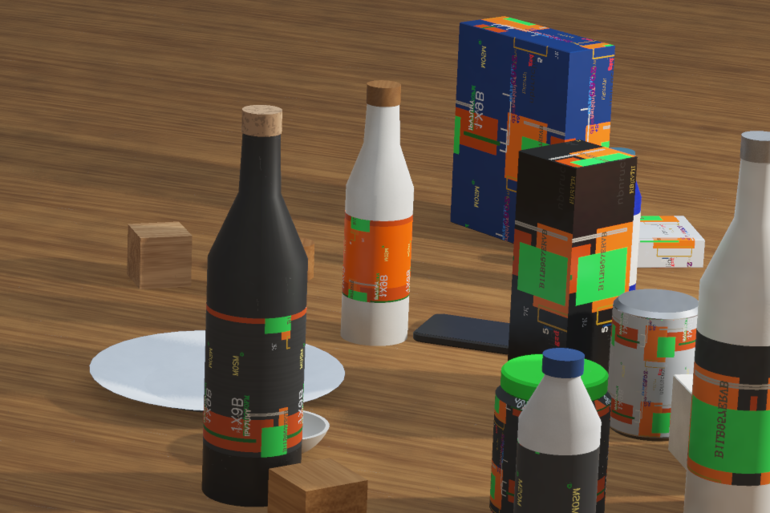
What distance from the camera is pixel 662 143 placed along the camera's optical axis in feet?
11.528

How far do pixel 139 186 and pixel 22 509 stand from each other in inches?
37.31

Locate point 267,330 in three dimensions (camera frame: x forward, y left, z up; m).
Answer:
(2.322, 0.088, -0.055)

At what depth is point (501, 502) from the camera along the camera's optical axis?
2.337 m

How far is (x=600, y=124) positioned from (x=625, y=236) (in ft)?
1.522

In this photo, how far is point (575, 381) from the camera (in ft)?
7.275

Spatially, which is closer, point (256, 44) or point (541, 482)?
point (541, 482)

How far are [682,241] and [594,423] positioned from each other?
0.827m

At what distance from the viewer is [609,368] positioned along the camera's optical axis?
8.376 feet

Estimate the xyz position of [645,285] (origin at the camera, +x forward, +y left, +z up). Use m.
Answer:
(2.969, -0.248, -0.028)

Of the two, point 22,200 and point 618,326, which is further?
point 22,200

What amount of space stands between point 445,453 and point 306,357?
225mm

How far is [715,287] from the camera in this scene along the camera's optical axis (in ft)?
7.560

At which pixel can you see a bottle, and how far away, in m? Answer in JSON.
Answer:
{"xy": [378, 228], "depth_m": 2.725}

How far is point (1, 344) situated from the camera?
2718 mm

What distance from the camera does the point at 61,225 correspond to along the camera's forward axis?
3.091 metres

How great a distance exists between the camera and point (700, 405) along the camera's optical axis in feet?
7.657
